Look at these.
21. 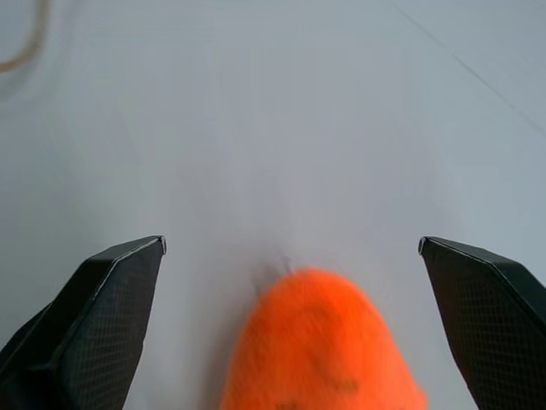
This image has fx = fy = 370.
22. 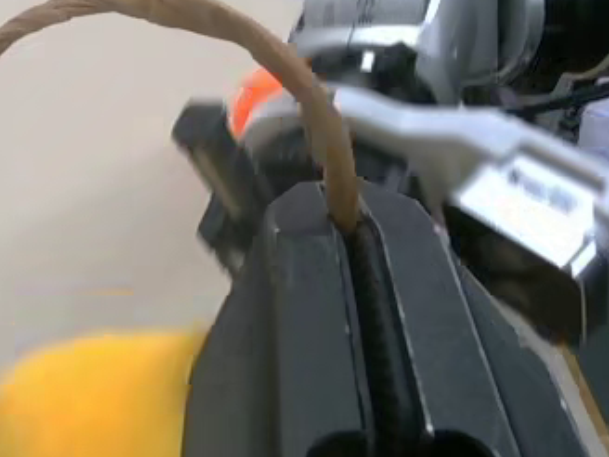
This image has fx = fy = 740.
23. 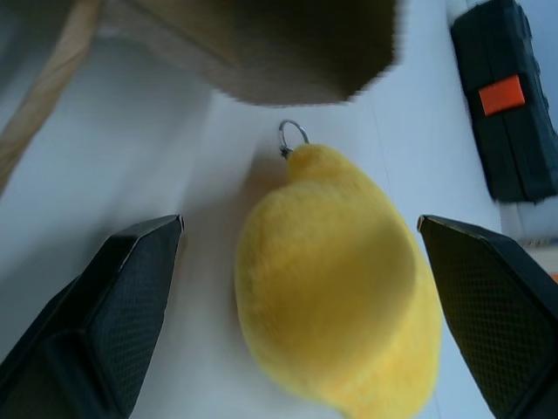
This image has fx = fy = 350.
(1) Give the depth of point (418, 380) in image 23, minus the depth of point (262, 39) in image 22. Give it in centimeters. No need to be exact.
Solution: 3cm.
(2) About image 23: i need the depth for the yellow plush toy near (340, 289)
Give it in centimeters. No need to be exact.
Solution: 10cm.
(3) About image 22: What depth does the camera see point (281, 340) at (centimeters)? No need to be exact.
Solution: 7cm.
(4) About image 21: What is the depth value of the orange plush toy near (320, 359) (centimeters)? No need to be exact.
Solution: 12cm.
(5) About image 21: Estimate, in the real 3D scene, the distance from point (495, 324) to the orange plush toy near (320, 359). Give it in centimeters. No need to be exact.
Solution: 7cm.
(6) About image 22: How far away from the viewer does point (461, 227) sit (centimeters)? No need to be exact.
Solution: 17cm.
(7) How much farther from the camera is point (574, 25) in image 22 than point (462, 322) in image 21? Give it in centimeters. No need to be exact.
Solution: 24cm.
